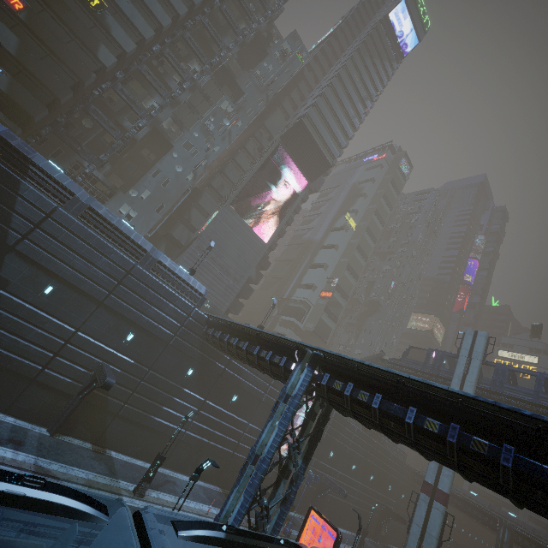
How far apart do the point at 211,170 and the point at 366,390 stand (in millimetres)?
45285

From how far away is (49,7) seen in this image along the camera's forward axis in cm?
2533

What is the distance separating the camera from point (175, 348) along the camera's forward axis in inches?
908

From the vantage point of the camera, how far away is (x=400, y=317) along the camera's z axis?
240 ft

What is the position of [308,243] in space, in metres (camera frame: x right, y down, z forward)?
(9.32, -8.17, 73.62)

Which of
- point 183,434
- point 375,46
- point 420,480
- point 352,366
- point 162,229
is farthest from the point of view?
point 375,46

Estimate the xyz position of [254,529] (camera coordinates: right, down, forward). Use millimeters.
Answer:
(-925, 12272, 13156)

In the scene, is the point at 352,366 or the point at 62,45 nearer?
the point at 352,366

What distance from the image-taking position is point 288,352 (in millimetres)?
15430

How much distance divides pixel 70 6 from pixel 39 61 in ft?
22.5

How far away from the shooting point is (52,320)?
18094mm

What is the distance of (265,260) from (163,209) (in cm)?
1797

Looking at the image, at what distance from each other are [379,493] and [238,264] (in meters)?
41.6

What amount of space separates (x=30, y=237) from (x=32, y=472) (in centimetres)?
1321

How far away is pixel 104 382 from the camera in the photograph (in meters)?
16.8

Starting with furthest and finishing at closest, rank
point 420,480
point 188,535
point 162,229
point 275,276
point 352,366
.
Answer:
point 275,276 > point 420,480 > point 162,229 > point 352,366 > point 188,535

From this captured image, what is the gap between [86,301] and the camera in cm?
1936

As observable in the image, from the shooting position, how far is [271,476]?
96.6 ft

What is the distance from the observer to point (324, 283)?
62.9 metres

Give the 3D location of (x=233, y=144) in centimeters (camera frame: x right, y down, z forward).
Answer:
(-838, -2673, 5647)

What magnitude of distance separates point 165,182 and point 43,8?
57.7 feet

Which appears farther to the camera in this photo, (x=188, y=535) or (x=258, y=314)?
(x=258, y=314)

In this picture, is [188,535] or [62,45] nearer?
[188,535]
